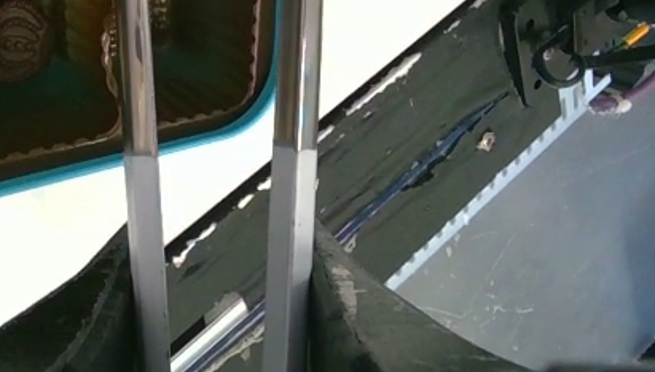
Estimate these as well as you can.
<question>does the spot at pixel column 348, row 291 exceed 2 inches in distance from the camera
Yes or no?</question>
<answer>yes</answer>
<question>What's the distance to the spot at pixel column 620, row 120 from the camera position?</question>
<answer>19.2 inches</answer>
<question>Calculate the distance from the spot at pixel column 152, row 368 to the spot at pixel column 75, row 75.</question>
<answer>4.1 inches</answer>
